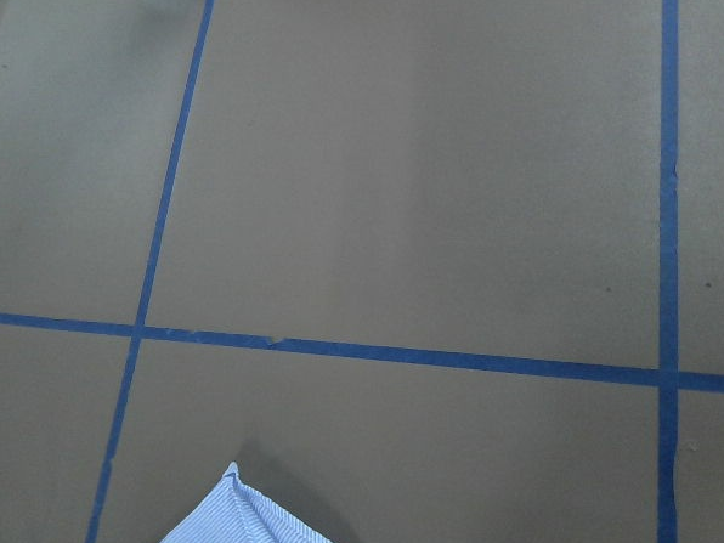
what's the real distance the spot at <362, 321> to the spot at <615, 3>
Around 291 mm, point to point.
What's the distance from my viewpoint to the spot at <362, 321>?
Estimated at 399 mm.
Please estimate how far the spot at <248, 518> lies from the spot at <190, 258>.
Looks like 208 mm.
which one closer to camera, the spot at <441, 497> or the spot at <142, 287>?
Pretty sure it's the spot at <441, 497>.
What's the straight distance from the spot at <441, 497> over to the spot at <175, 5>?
About 514 mm, straight-line.
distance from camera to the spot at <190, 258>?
I'd estimate 467 mm.
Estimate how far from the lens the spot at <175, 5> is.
Depth: 560 mm.
